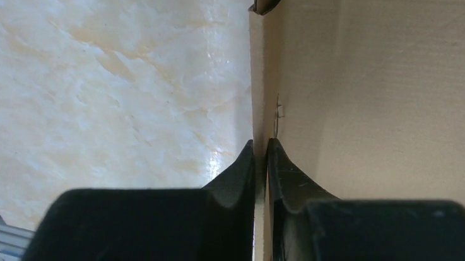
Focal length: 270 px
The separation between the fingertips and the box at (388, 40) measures 3.3in.
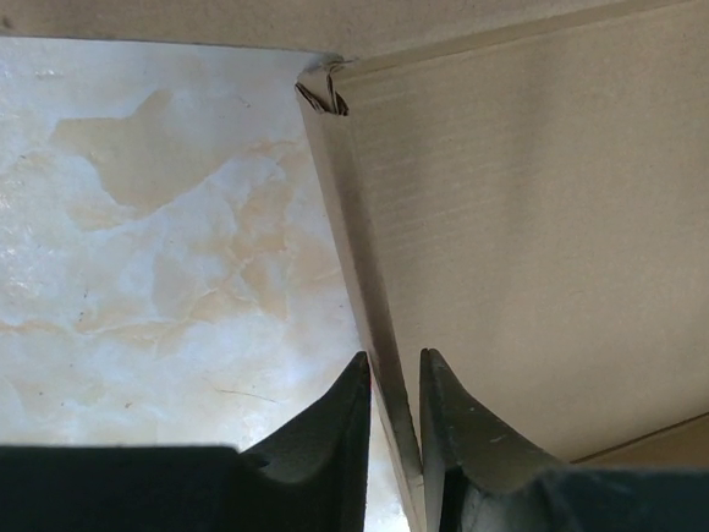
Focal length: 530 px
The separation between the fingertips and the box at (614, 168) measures 3.9in.
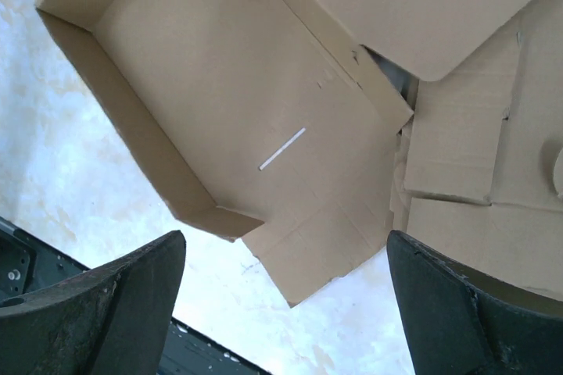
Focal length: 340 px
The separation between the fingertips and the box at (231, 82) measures 9.1in.
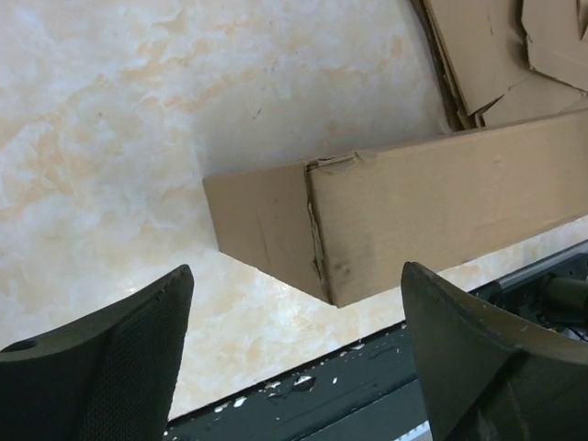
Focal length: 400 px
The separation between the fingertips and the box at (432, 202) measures 3.0in.
